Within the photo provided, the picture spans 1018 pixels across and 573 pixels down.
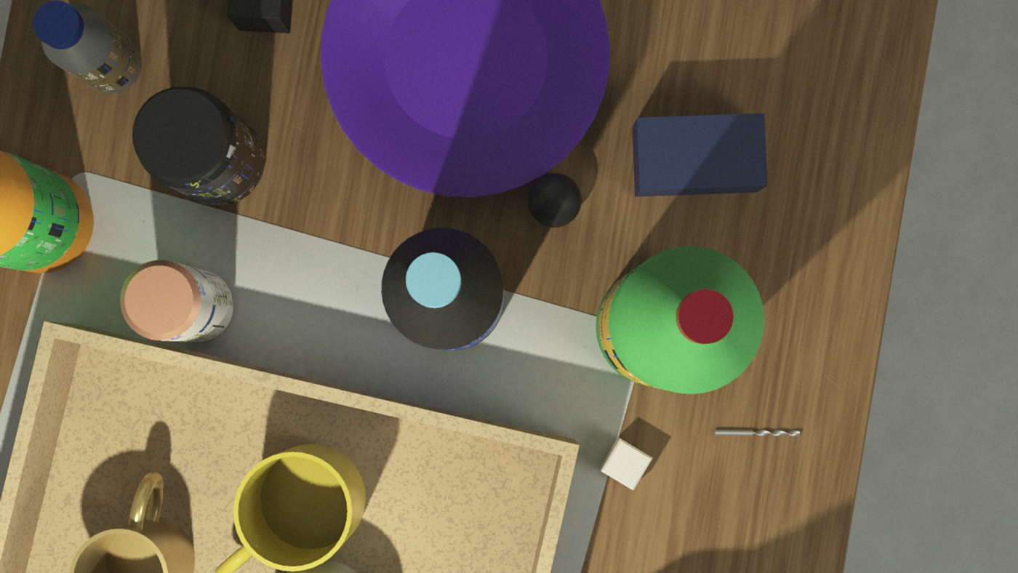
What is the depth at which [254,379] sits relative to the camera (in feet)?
3.657

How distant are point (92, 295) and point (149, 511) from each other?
0.166 metres

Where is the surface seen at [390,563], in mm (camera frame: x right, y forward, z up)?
(-86, 1181, -203)

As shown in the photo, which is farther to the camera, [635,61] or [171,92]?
[635,61]

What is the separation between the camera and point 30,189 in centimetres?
104.1

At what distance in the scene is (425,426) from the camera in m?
1.185

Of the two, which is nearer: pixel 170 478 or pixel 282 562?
pixel 282 562

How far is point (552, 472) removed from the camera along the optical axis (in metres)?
1.183

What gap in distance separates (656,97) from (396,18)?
202 millimetres

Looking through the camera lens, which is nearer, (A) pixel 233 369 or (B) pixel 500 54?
(A) pixel 233 369

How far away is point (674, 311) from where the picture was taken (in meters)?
0.901

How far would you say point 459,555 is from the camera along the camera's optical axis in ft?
3.874

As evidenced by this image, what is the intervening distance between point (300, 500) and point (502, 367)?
177 mm

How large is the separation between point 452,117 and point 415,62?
50 millimetres

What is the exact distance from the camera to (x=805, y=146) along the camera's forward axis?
3.927ft

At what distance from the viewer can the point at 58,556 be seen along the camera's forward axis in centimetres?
118.1

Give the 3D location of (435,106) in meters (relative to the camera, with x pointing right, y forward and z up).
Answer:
(-0.054, 1.195, 0.133)
